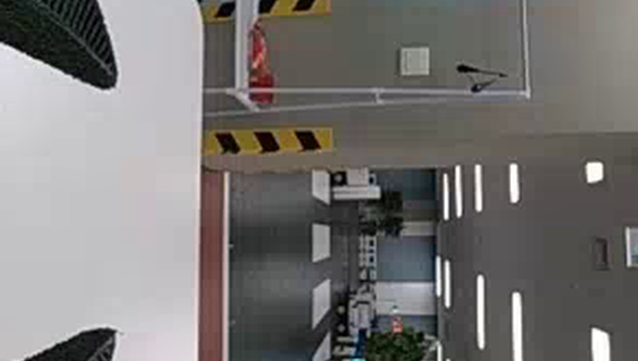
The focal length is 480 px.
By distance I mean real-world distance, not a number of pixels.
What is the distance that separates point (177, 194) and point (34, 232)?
216 mm

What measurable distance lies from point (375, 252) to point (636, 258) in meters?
7.78

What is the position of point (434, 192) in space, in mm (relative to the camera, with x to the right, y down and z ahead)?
(2479, 272, 10330)

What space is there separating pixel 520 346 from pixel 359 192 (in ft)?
13.83

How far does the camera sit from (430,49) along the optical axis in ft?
6.96

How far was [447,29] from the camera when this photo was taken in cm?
212.2

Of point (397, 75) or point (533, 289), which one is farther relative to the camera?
point (533, 289)

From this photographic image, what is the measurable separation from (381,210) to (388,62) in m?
8.53

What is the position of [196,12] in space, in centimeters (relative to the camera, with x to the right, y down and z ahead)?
(-15.0, -20.6, 59.0)

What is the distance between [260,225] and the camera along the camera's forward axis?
4.14 meters

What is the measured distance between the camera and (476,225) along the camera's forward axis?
28.696 ft

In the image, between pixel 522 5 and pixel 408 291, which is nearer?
pixel 522 5

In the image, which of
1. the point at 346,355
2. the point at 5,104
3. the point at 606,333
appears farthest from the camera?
the point at 346,355

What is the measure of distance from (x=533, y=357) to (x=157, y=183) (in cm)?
601.7

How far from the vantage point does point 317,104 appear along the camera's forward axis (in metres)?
2.06

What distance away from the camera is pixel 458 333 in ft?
30.86

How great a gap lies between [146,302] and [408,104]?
1.78 metres

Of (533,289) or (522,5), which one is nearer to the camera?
(522,5)

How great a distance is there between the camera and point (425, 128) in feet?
6.82

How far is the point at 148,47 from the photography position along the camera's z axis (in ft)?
1.56

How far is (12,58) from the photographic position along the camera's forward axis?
0.30 m

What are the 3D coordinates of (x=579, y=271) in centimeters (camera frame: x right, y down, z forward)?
(229.1, 80.7, 418.8)

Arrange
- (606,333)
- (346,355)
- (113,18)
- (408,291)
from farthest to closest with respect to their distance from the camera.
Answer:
(408,291) → (346,355) → (606,333) → (113,18)
